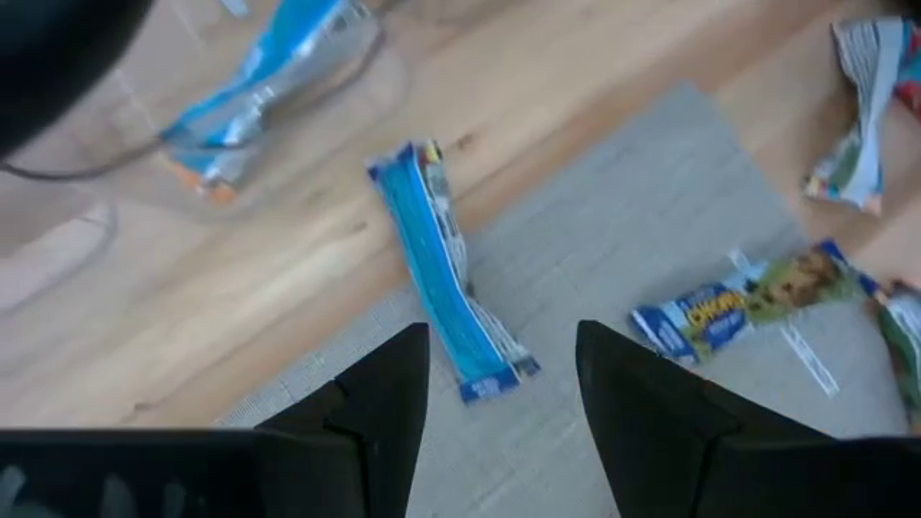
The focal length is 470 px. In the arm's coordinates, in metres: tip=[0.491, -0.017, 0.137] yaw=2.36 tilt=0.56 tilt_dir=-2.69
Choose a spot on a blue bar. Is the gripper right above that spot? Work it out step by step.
Blue bar: at (446, 272)
Spot straight below the gripper: (431, 348)
Gap right in the picture ≈ 0.004 m
Gap up in the picture ≈ 0.036 m
Picture right, in the arm's axes = (cos(yaw), sin(yaw)) = (cos(2.36), sin(2.36)) = (-0.710, 0.704)
Picture up, in the arm's axes = (-sin(yaw), cos(yaw)) = (-0.704, -0.710)
Move = gap right · picture right + gap up · picture up = 0.004 · (-0.710, 0.704) + 0.036 · (-0.704, -0.710) = (-0.028, -0.023) m
Target = tip + move = (0.491, -0.017) + (-0.028, -0.023) = (0.463, -0.040) m
Length of the move = √((-0.028)² + (-0.023)²) = 0.036 m
Lined up (within 0.02 m)? 0.036 ≥ 0.02, so no
